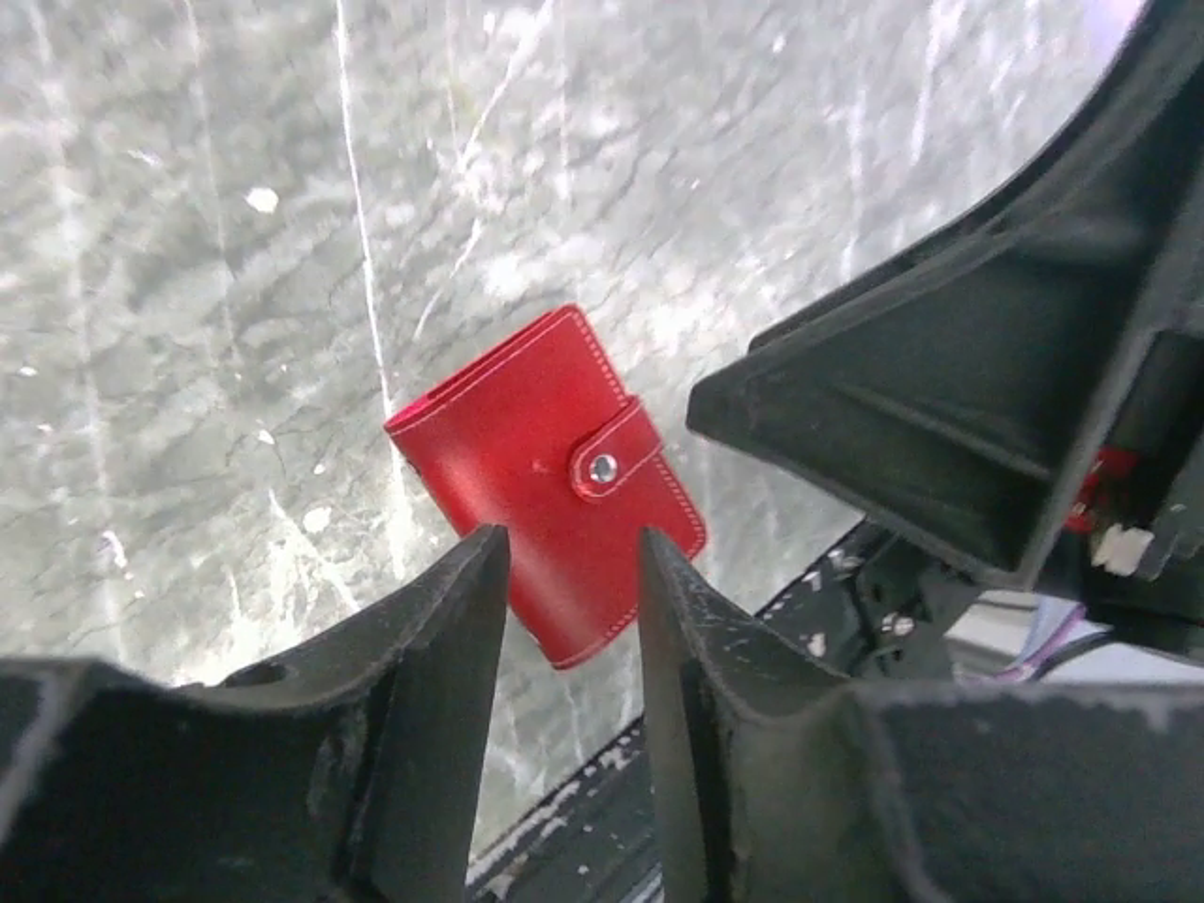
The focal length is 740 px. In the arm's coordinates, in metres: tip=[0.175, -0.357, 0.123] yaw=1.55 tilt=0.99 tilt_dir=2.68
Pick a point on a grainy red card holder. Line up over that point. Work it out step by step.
Grainy red card holder: at (533, 443)
Going straight down, the gripper lands at: (606, 549)
Gap right in the image ≈ 0.030 m (as if seen from straight overhead; perspective puts the point's pixel left of the landing spot)
Gap up in the image ≈ 0.023 m
Image right, in the arm's axes = (cos(yaw), sin(yaw)) = (cos(1.55), sin(1.55)) = (0.021, 1.000)
Image up, in the arm's axes = (-sin(yaw), cos(yaw)) = (-1.000, 0.021)
Move = gap right × image right + gap up × image up = 0.030 × (0.021, 1.000) + 0.023 × (-1.000, 0.021) = (-0.022, 0.030) m
Target = tip + move = (0.175, -0.357) + (-0.022, 0.030) = (0.153, -0.327) m
Distance to move = √((-0.022)² + 0.030²) = 0.037 m
Already lined up (within 0.02 m)? 0.037 ≥ 0.02, so no
